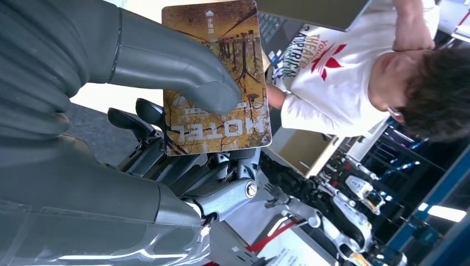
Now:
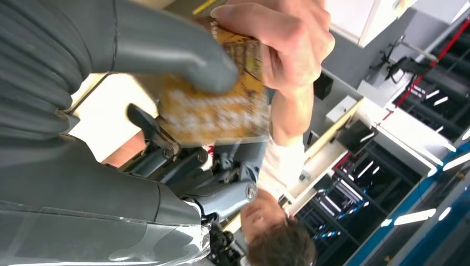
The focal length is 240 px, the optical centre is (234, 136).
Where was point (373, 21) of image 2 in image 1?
out of view
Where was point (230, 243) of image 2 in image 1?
[318, 186]
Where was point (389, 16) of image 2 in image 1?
out of view
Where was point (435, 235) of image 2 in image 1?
out of view
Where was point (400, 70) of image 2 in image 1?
out of view
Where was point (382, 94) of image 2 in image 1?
out of view
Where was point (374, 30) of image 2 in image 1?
out of view
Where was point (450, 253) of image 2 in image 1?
out of view
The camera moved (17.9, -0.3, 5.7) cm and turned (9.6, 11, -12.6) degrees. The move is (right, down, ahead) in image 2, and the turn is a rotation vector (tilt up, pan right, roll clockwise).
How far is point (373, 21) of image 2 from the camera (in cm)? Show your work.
Same point in image 1: out of view, so can't triangulate
Depth by eye ≈ 54.6 cm
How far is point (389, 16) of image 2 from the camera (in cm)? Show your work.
Same point in image 1: out of view, so can't triangulate
Depth by eye ≈ 58.7 cm
